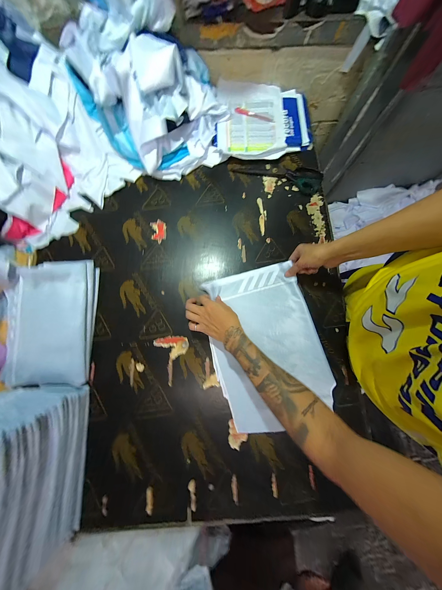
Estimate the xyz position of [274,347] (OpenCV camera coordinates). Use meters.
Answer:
(0.143, 0.142, 0.504)

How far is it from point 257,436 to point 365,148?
117.3 cm

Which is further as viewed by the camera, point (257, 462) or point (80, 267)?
point (80, 267)

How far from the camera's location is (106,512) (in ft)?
1.386

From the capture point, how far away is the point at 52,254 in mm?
557

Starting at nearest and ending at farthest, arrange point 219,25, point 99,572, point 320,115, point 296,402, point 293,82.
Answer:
point 296,402 → point 99,572 → point 219,25 → point 293,82 → point 320,115

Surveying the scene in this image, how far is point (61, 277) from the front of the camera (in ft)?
1.593

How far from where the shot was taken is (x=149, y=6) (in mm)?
436

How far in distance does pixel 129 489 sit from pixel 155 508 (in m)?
0.076

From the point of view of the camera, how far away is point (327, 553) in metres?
0.949

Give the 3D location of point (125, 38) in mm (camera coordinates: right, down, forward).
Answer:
(-227, -607, 443)

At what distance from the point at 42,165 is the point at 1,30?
0.955ft

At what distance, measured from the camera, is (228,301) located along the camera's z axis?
0.530 meters

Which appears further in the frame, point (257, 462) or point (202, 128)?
point (202, 128)

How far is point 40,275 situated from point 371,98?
114.0 cm

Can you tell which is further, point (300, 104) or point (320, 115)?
point (320, 115)

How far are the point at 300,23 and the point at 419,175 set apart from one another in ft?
3.060

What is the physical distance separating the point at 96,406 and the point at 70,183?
648mm

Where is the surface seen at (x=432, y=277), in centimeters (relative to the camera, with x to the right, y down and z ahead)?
(26.4, -2.2, 23.4)

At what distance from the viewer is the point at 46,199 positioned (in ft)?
1.799

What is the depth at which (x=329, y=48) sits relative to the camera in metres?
0.558

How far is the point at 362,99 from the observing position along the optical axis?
2.070 feet

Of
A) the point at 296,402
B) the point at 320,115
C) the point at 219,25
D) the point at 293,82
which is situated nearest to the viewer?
the point at 296,402
